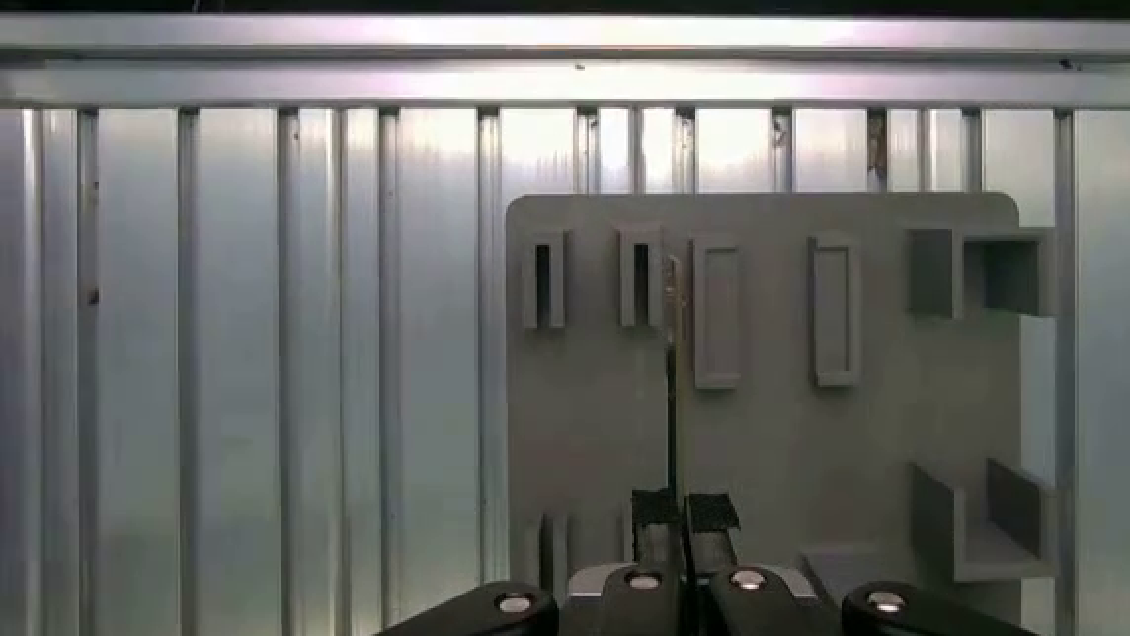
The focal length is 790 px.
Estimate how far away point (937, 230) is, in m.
0.289
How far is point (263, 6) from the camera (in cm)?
112.8
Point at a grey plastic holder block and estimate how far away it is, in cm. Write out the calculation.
Pixel: (836, 293)
Edge pixels: (834, 233), (837, 386)
Span in the image = sqrt((837 - 834)^2 + (386 - 233)^2) = 153 px
Physical span: about 5.9 cm
Distance = focal length * physical span / span in the image = 790 * 5.9 / 153 = 30.5 cm
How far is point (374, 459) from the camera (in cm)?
31.3
